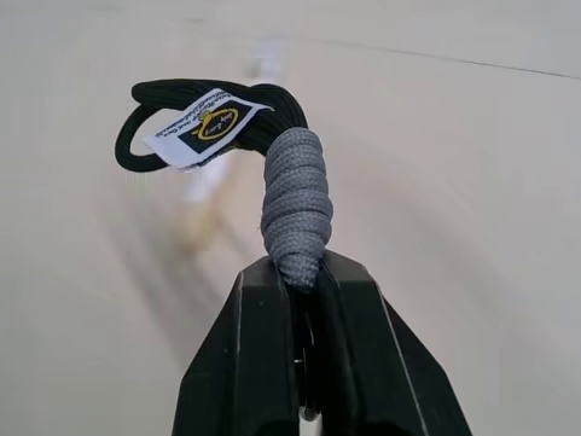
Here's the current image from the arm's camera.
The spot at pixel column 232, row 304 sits 7.5 cm from the camera.
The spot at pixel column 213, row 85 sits 12.0 cm from the camera.
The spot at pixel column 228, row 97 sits 11.3 cm from the camera.
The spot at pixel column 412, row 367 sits 6.4 cm from the camera.
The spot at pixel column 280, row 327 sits 6.8 cm from the camera.
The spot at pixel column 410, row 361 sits 6.5 cm from the camera.
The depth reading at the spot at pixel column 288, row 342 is 6.6 cm.
